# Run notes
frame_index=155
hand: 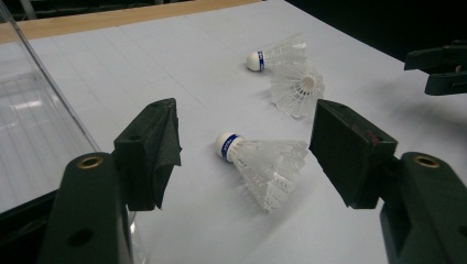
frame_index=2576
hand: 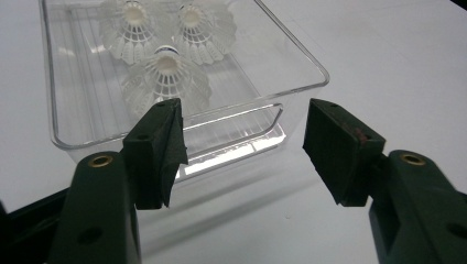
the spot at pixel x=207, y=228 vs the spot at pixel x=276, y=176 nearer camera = spot at pixel x=207, y=228
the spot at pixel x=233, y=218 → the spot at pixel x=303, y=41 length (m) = 0.253
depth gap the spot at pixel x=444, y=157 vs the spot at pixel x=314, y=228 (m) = 0.065
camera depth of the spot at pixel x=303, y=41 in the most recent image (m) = 0.317
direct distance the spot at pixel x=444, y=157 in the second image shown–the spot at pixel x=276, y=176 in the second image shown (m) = 0.184
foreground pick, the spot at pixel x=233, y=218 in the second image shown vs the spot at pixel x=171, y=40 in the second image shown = spot at pixel x=233, y=218 in the second image shown
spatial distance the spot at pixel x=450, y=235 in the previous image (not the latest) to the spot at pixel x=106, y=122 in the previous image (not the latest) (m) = 0.255
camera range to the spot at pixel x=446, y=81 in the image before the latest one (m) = 0.246
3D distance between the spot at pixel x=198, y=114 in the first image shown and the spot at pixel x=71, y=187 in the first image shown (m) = 0.207
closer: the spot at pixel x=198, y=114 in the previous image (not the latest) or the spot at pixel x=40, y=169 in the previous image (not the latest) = spot at pixel x=40, y=169 in the previous image (not the latest)
